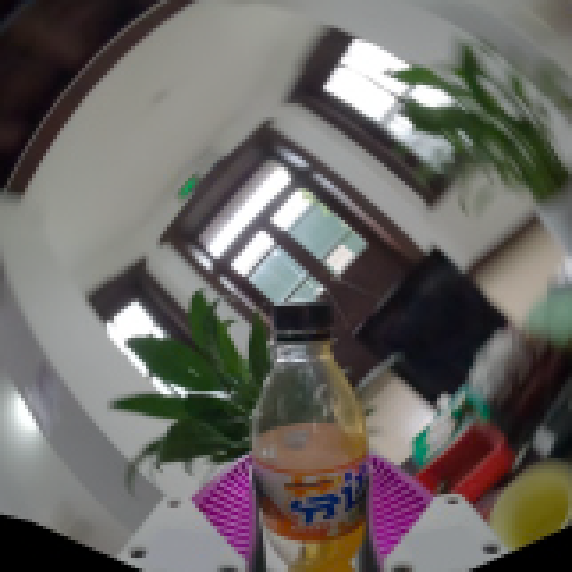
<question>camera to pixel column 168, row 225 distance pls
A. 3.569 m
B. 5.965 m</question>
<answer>A</answer>
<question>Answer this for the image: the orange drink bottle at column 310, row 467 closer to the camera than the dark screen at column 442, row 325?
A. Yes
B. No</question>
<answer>A</answer>
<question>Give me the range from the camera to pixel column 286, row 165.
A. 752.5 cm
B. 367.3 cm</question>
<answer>B</answer>
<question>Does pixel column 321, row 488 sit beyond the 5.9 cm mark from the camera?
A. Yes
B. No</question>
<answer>A</answer>
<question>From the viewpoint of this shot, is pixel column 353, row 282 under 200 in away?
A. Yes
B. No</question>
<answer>A</answer>
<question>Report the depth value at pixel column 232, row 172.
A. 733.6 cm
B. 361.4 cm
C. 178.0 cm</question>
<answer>B</answer>
